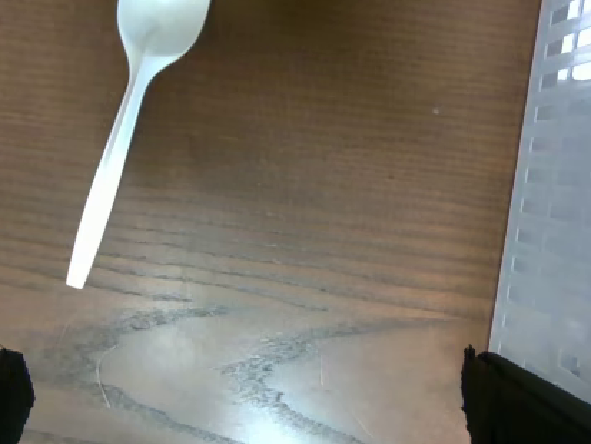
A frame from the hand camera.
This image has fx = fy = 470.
**Need to know the nearer one: the point at <166, 407> or the point at <590, 149>.**
The point at <590, 149>.

**How far away does the point at <27, 13> sit from the point where this was shot, in mm?**
187mm.

**I need the actual distance from the point at <118, 52> to the point at <590, 149>, not the on-screen one. Report lengths in mm.**
193mm.

**Work out how far the point at <118, 52> is from the camera's viewpoint. Report lengths in mm.**
196mm.

**Tell me if the point at <309, 113> is beyond 340mm from the camera. (yes/no)**
No.

